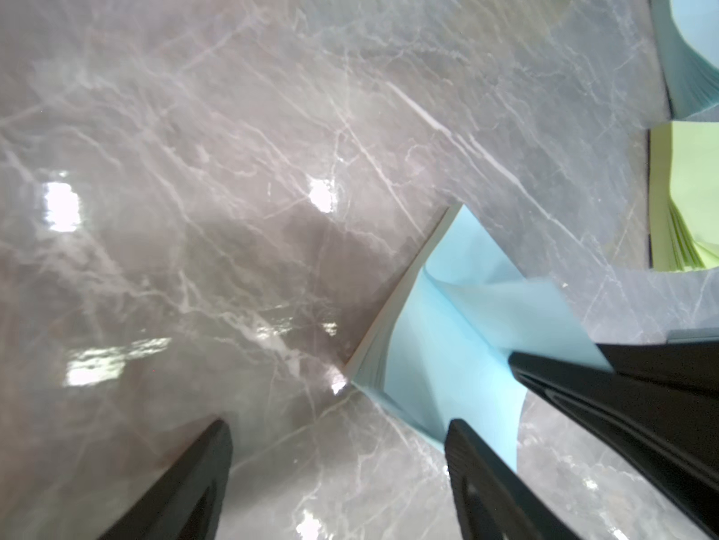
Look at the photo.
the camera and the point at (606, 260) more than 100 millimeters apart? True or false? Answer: true
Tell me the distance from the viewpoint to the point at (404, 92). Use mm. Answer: 114 millimeters.
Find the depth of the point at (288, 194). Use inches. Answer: The point at (288, 194) sits about 3.9 inches away.
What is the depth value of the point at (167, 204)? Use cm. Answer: The camera is 8.5 centimeters from the point at (167, 204).
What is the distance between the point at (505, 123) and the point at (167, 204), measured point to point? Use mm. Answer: About 137 millimeters apart.
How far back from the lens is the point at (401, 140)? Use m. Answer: Roughly 0.115 meters.
